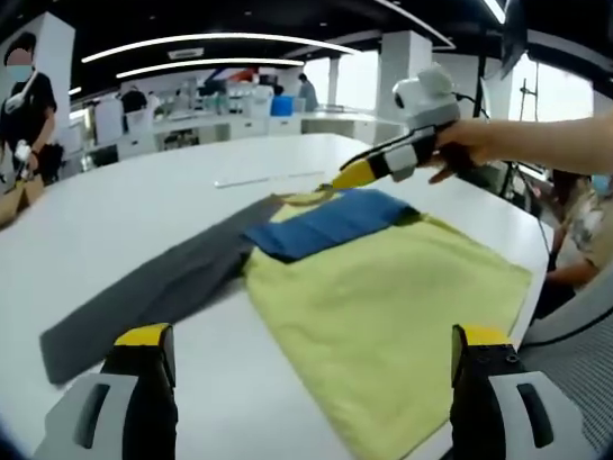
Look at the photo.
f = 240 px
**Tell me which of the surface at 328,223 and the surface at 341,126 is more distant from the lens.
1: the surface at 341,126
2: the surface at 328,223**
1

**So how far away from us is the surface at 354,335 in this picture? Round it.**
0.2 m

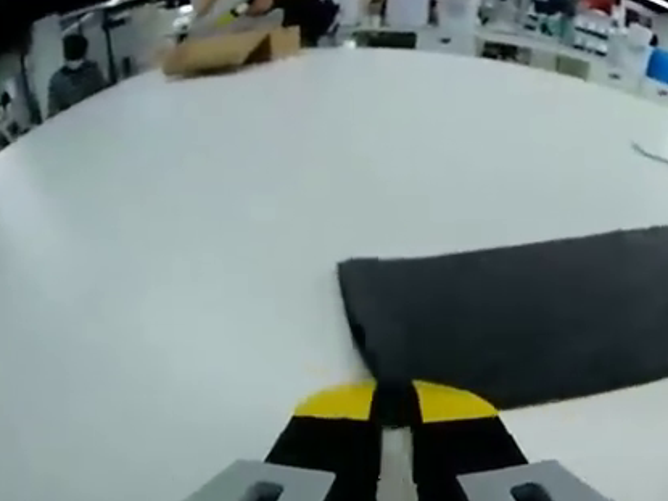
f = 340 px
**Tell me which of the surface at 103,187 and the surface at 588,211 is more distant from the lens.
1: the surface at 103,187
2: the surface at 588,211**
1

**So how far away from us is the surface at 350,416 in this picture? Round it.**
0.1 m

